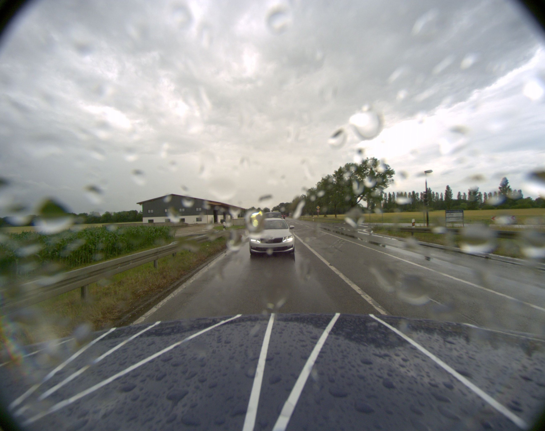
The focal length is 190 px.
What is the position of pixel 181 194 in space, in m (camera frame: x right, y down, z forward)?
(-30.77, -7.59, 64.11)

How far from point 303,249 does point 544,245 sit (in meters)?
7.77

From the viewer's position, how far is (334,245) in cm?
993

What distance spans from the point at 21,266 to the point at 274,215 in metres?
15.9

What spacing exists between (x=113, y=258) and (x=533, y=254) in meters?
20.0

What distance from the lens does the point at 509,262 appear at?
6047 millimetres

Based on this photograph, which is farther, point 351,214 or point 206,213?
point 206,213

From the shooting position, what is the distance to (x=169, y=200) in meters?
65.3

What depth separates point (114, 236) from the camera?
13566mm

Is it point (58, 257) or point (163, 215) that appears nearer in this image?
point (58, 257)

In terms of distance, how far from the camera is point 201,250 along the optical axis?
888 cm

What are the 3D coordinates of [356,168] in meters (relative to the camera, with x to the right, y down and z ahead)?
(16.74, -10.00, 38.77)

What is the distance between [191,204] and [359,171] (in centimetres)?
5269

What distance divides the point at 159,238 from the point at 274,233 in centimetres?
1341

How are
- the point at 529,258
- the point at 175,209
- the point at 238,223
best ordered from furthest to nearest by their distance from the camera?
the point at 175,209, the point at 238,223, the point at 529,258

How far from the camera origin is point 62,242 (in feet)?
32.7

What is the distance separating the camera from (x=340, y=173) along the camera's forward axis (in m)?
39.5

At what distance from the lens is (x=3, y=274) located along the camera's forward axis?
7.32 metres

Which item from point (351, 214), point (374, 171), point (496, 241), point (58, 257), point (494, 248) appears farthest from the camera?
point (351, 214)

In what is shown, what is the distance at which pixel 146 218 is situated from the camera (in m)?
65.5

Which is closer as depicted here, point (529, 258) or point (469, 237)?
point (529, 258)

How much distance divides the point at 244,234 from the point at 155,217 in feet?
199

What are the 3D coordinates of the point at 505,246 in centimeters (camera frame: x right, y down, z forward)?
(983, 122, 811)
